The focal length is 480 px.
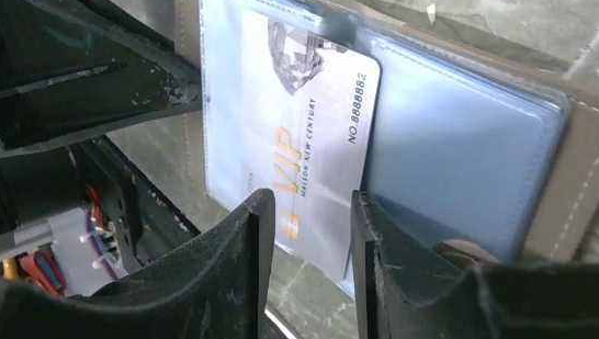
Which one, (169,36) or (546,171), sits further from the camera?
(169,36)

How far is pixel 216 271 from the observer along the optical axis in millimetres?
87

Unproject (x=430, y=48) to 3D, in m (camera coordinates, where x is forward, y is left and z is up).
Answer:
(0.118, -0.034, 0.031)

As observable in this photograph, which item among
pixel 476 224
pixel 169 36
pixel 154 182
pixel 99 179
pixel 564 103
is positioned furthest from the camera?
pixel 99 179

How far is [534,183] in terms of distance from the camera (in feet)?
0.345

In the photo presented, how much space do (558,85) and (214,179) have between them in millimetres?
144

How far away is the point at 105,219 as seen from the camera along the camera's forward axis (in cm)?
40.7

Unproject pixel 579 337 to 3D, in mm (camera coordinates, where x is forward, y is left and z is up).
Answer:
(31, -19, -11)

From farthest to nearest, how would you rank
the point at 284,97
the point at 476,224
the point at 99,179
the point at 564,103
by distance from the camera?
1. the point at 99,179
2. the point at 284,97
3. the point at 476,224
4. the point at 564,103

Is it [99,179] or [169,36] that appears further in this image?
[99,179]

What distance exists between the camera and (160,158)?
11.80 inches

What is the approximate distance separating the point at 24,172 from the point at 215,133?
0.256 m

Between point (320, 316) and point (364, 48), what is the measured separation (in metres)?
0.131

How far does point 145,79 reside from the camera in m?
0.188

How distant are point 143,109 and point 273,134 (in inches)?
2.40

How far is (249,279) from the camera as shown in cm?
11.3

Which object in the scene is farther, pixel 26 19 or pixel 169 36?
pixel 169 36

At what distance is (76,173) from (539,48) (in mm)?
379

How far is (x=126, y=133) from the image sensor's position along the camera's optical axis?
337 mm

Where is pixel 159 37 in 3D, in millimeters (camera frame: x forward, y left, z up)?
(192, 56, 53)

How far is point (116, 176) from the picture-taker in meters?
0.362

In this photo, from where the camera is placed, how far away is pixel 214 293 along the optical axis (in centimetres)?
7.9

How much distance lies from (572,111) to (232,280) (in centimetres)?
7.9
